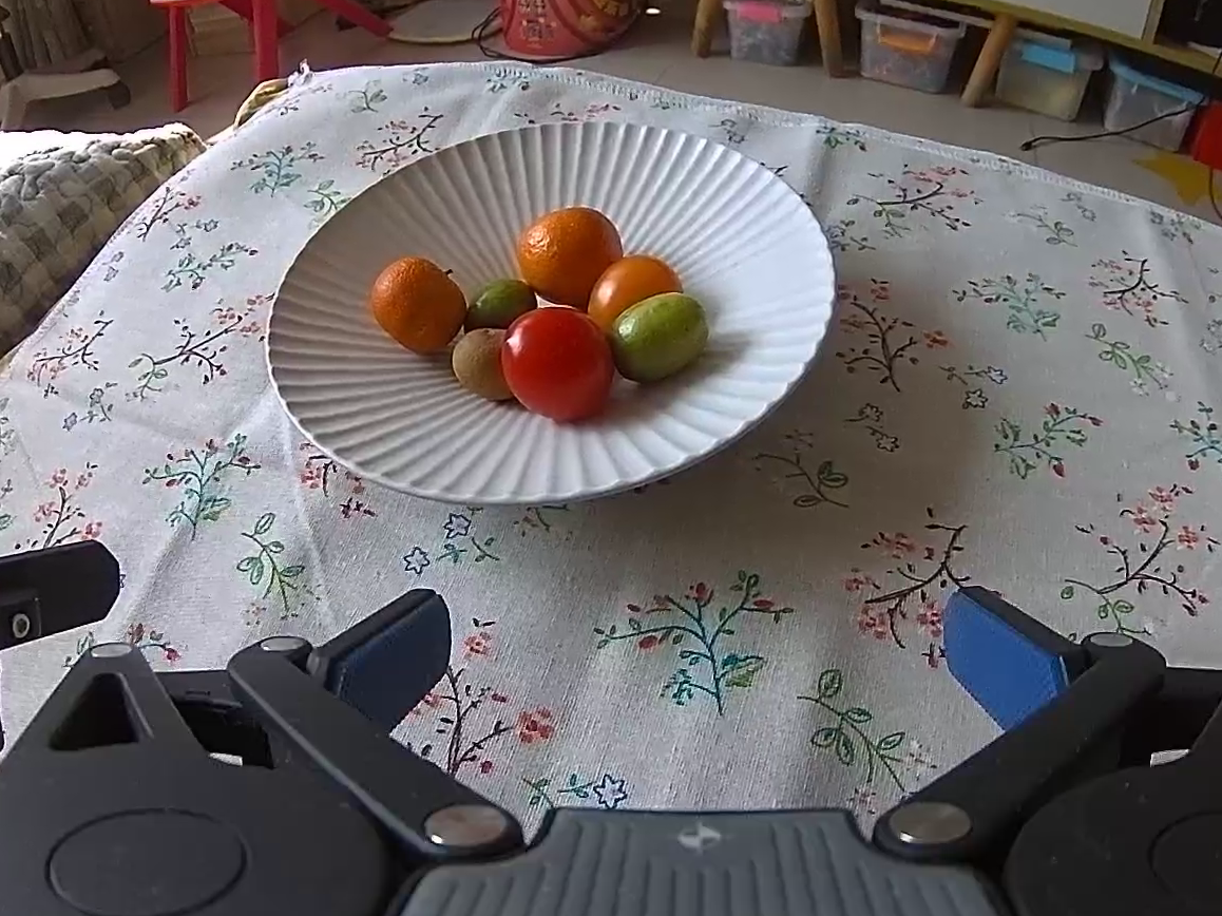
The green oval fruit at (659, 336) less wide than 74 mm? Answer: yes
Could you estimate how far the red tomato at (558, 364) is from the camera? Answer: 244 mm
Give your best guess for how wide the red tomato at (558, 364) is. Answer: 36 mm
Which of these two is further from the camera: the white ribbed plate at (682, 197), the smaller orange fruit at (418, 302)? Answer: the white ribbed plate
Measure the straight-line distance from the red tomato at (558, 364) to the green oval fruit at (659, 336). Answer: 35 mm
